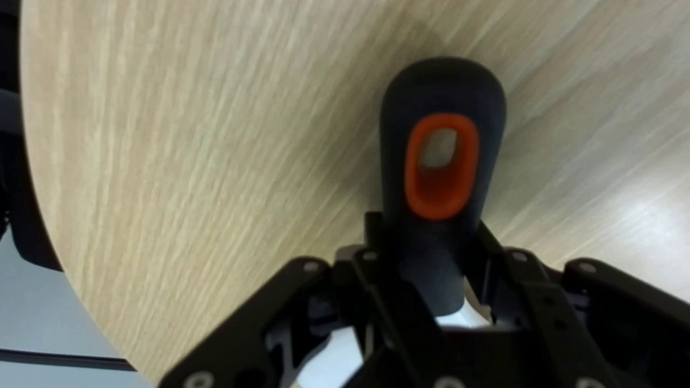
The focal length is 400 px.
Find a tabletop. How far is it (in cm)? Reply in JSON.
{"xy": [178, 172], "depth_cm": 17.4}
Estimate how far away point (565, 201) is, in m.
0.16
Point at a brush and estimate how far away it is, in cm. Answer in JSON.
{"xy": [441, 196], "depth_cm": 12.9}
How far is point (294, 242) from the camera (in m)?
0.20
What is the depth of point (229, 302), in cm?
24.6
